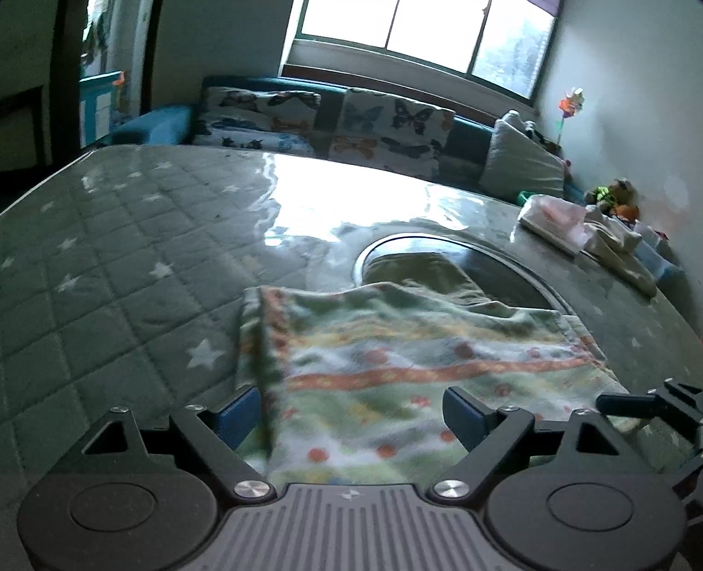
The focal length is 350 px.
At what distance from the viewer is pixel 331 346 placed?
0.683ft

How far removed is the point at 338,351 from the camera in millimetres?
206

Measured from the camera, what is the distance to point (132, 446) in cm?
6.5

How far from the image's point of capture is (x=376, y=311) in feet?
0.79

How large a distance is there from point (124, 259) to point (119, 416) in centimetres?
22.4

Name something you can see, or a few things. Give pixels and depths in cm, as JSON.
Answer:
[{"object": "grey star-quilted table cover", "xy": [120, 270], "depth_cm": 23.9}]

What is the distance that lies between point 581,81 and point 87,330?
3036 millimetres

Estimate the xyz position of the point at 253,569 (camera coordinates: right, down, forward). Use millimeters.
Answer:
(-15, 42, 37)

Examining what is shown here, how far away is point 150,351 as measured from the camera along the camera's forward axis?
7.36 inches

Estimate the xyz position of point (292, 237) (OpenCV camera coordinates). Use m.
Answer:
(-0.058, -0.047, 0.332)

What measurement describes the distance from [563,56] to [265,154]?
2.98 metres

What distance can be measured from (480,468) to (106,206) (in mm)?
420

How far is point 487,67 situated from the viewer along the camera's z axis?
7.558ft

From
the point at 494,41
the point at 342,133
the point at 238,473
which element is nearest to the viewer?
the point at 238,473

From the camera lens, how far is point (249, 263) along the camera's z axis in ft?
0.93

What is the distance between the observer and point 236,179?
0.43 m

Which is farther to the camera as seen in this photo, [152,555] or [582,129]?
[582,129]

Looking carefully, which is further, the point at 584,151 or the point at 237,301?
the point at 584,151
